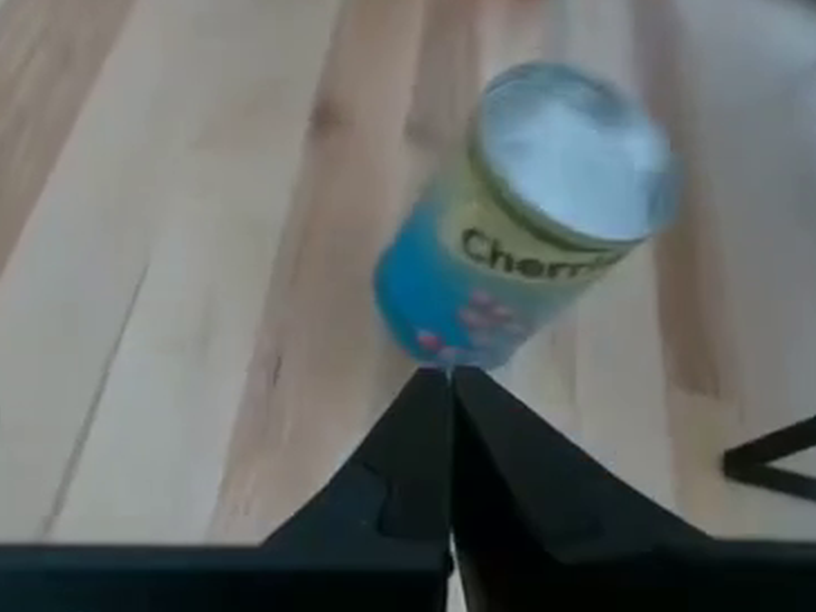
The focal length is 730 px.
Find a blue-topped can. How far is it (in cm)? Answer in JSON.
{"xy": [548, 198], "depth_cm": 20.4}
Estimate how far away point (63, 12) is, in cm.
30.6
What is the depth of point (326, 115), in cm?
32.5
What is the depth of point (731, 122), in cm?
42.5
